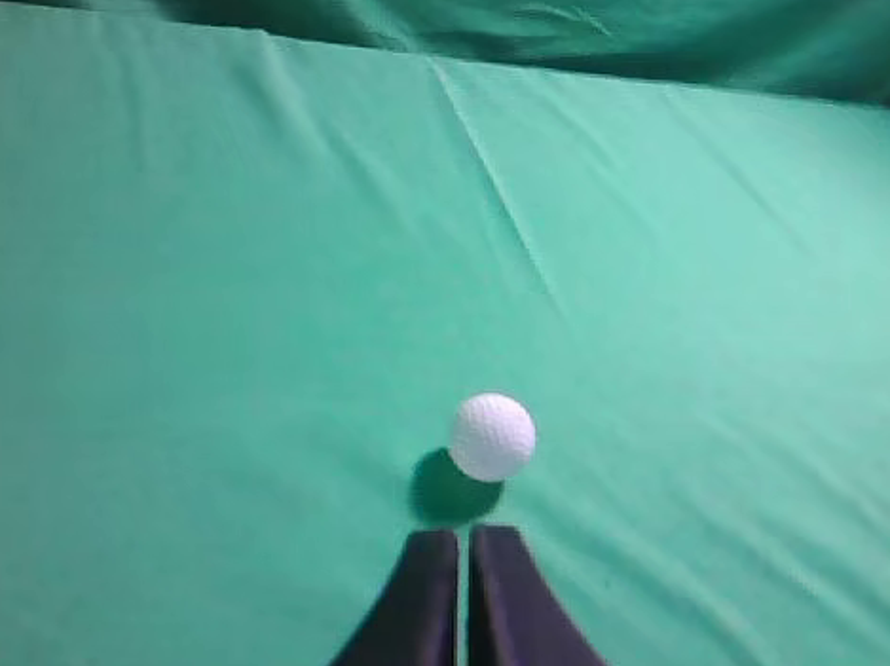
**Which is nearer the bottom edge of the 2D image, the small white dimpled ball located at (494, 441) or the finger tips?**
The finger tips

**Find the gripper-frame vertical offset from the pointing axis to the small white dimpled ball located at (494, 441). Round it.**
11 cm down

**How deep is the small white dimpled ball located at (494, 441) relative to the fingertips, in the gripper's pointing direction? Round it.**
26 cm

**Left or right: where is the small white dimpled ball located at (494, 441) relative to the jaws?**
Right

